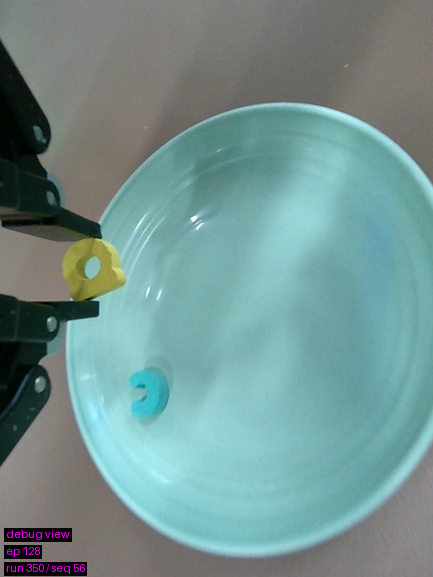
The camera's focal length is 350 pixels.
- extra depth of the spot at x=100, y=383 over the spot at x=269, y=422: 44 millimeters.
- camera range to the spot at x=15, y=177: 91 millimeters.
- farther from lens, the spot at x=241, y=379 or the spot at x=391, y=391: The spot at x=241, y=379.
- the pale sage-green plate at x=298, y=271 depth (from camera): 163 millimeters.
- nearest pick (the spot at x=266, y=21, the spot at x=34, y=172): The spot at x=34, y=172.
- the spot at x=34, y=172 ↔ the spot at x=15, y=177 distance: 26 millimeters.
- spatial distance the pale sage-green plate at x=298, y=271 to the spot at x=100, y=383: 127 millimeters.
